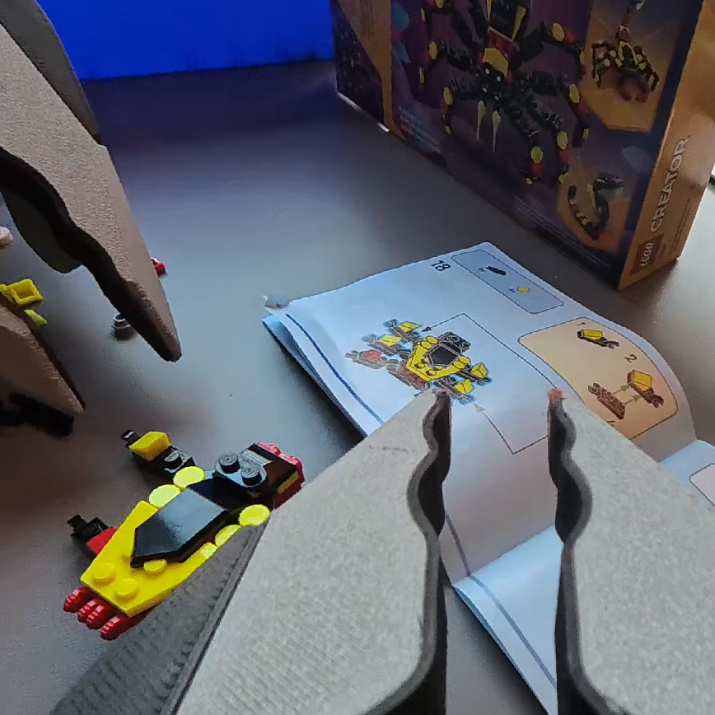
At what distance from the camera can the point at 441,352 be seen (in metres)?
0.228

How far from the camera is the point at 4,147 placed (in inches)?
8.59

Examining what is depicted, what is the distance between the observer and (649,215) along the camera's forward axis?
245mm

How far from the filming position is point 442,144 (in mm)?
326

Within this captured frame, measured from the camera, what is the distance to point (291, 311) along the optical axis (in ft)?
0.830

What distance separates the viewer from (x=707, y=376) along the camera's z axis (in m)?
0.231

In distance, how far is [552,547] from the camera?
18.3 cm

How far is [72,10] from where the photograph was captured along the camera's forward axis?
1.226 ft
